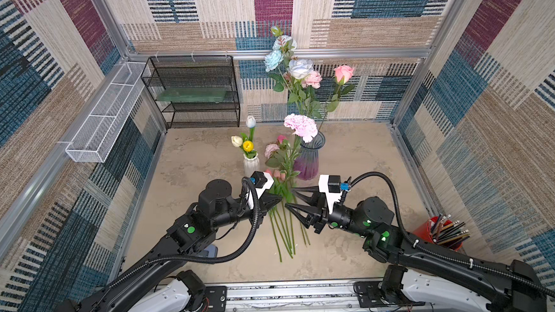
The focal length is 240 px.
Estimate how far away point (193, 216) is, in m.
0.572
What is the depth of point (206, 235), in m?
0.524
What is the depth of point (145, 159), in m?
1.105
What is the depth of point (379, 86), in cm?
112.2
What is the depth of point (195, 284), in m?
0.661
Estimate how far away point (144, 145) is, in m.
1.100
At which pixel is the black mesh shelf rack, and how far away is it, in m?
(187, 90), 1.088 m
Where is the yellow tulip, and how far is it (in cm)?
(248, 146), 73.7 cm
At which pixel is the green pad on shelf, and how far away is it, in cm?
(169, 94), 100.1 cm
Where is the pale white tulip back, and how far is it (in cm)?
(250, 121), 81.4 cm
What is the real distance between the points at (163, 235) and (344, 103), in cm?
99.4
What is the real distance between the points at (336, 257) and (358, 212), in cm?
37.9
